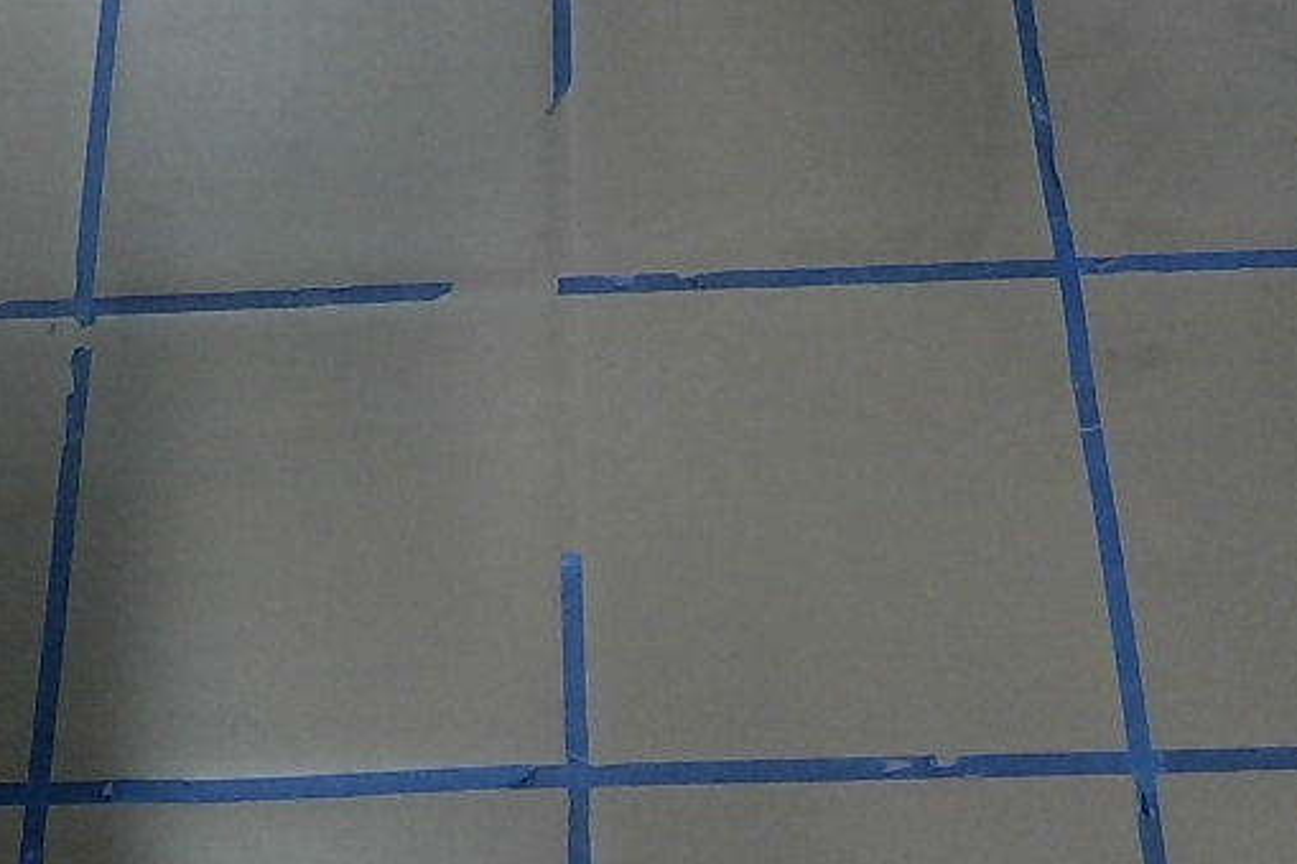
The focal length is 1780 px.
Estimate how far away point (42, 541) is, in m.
0.841
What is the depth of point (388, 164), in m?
0.913
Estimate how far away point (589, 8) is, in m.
0.948
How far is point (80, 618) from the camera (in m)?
0.827
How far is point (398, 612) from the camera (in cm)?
82.0
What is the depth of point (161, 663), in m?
0.813
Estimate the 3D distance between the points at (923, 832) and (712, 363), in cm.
23.5
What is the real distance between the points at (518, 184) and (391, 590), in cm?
21.8
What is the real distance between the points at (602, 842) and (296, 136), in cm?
38.8
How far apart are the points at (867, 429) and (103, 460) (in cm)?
36.6
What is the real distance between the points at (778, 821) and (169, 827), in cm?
26.7
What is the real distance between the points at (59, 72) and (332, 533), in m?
0.303
